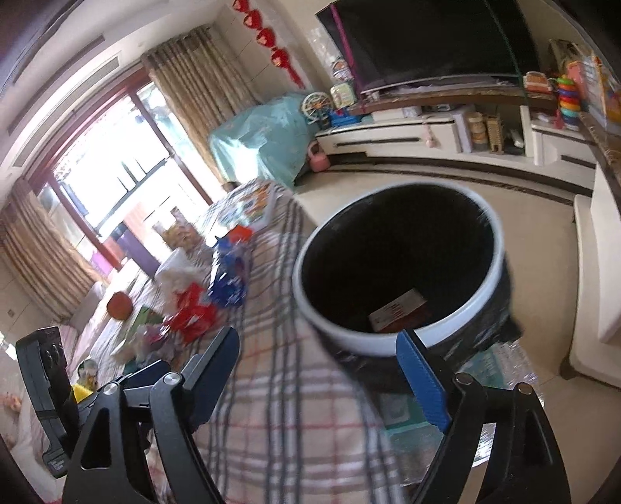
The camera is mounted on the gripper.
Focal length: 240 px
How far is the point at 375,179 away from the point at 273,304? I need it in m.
About 1.374 m.
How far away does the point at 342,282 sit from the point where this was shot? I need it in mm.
About 293 mm.
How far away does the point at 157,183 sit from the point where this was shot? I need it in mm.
About 3112 mm.
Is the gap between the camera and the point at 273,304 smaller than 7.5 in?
No.
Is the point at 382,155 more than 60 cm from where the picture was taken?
Yes.
